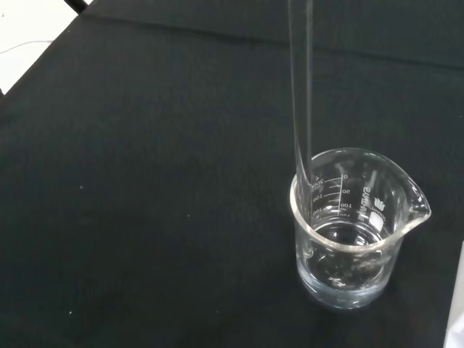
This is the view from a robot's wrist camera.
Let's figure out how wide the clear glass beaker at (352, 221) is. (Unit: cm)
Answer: About 7.1 cm.
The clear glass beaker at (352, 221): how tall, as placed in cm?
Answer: About 9.6 cm.
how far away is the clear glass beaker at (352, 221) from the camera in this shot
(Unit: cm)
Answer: About 31.3 cm.
